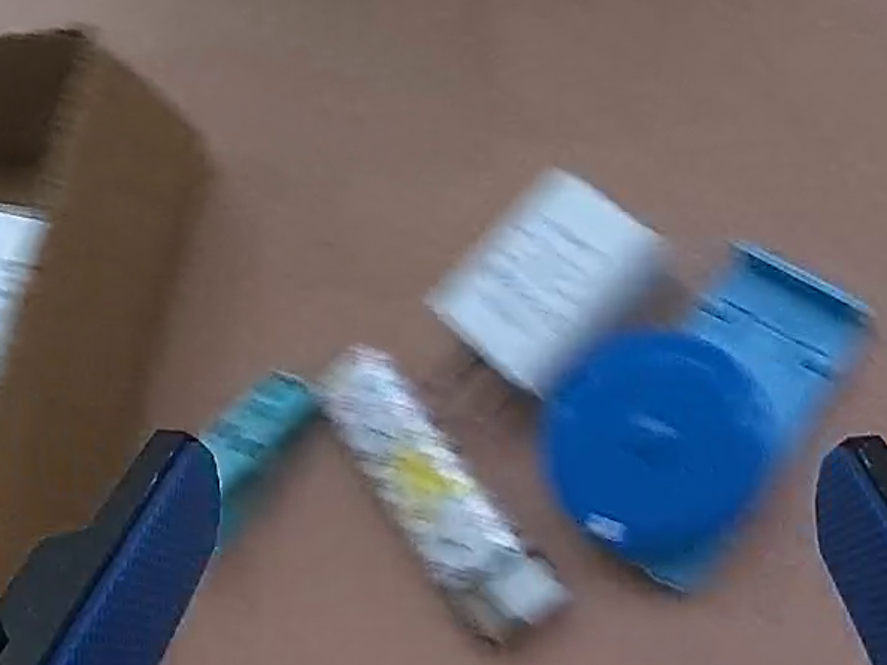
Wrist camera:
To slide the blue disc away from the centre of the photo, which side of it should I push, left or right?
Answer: left
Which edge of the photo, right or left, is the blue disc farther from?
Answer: left
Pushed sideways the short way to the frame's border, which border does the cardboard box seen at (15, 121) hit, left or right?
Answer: left
